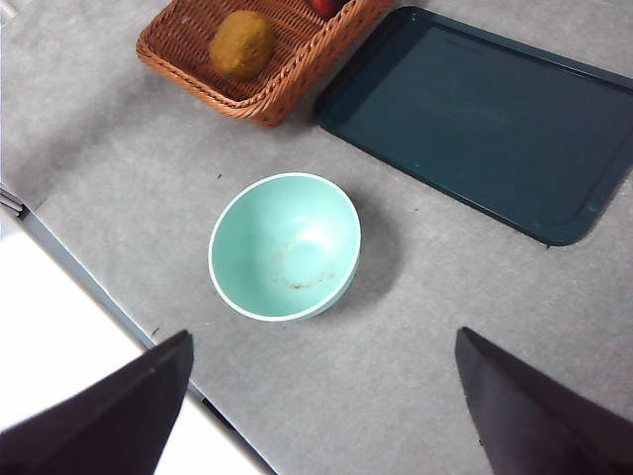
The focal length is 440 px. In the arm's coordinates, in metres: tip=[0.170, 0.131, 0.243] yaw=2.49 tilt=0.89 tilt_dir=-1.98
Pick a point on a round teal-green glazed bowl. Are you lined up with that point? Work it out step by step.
Round teal-green glazed bowl: at (284, 246)
Where the gripper would land if lowered vertically: (412, 423)
Gap right in the picture ≈ -0.098 m
Gap up in the picture ≈ 0.144 m
Picture right, in the arm's axes = (cos(yaw), sin(yaw)) = (cos(2.49), sin(2.49)) = (-0.795, 0.606)
Picture up, in the arm's axes = (-sin(yaw), cos(yaw)) = (-0.606, -0.795)
Move = gap right × picture right + gap up × picture up = -0.098 × (-0.795, 0.606) + 0.144 × (-0.606, -0.795) = (-0.009, -0.174) m
Goal = tip + move = (0.170, 0.131) + (-0.009, -0.174) = (0.161, -0.043) m
Length of the move = √((-0.009)² + (-0.174)²) = 0.174 m
Lined up (within 0.02 m)? 0.174 ≥ 0.02, so no
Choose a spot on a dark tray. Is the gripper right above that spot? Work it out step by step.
Dark tray: at (517, 129)
Where the gripper would land if lowered vertically: (412, 423)
Gap right in the picture ≈ 0.108 m
Gap up in the picture ≈ 0.228 m
Picture right, in the arm's axes = (cos(yaw), sin(yaw)) = (cos(2.49), sin(2.49)) = (-0.795, 0.606)
Picture up, in the arm's axes = (-sin(yaw), cos(yaw)) = (-0.606, -0.795)
Move = gap right × picture right + gap up × picture up = 0.108 × (-0.795, 0.606) + 0.228 × (-0.606, -0.795) = (-0.224, -0.116) m
Goal = tip + move = (0.170, 0.131) + (-0.224, -0.116) = (-0.054, 0.015) m
Length of the move = √((-0.224)² + (-0.116)²) = 0.252 m
Lined up (within 0.02 m)? 0.252 ≥ 0.02, so no
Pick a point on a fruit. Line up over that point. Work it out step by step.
Fruit: at (242, 44)
Where the gripper would land if lowered vertically: (412, 423)
Gap right in the picture ≈ -0.129 m
Gap up in the picture ≈ 0.337 m
Picture right, in the arm's axes = (cos(yaw), sin(yaw)) = (cos(2.49), sin(2.49)) = (-0.795, 0.606)
Picture up, in the arm's axes = (-sin(yaw), cos(yaw)) = (-0.606, -0.795)
Move = gap right × picture right + gap up × picture up = -0.129 × (-0.795, 0.606) + 0.337 × (-0.606, -0.795) = (-0.102, -0.346) m
Goal = tip + move = (0.170, 0.131) + (-0.102, -0.346) = (0.068, -0.215) m
Length of the move = √((-0.102)² + (-0.346)²) = 0.361 m
Lined up to begin with (within 0.02 m)? 0.361 ≥ 0.02, so no
